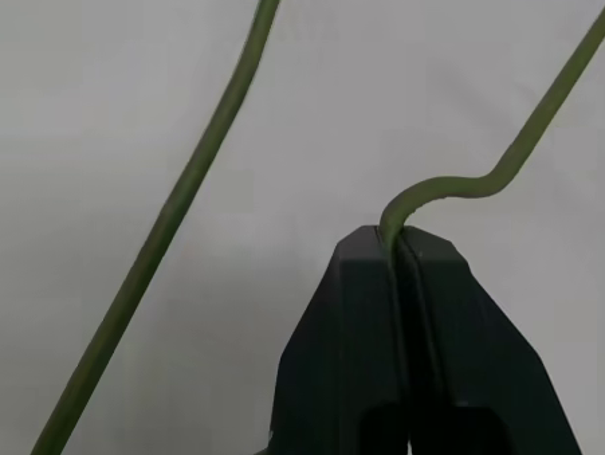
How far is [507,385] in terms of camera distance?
6.2cm

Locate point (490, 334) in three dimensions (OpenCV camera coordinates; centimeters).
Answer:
(2.4, 1.4, 6.7)

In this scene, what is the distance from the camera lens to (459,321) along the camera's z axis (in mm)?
67

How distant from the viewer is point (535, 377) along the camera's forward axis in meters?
0.063

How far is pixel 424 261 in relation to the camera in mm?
75

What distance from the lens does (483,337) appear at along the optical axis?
6.6 cm

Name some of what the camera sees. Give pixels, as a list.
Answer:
- wire [501, 172]

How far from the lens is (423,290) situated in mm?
71

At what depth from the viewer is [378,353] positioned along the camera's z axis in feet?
0.213

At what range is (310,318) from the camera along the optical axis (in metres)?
0.071
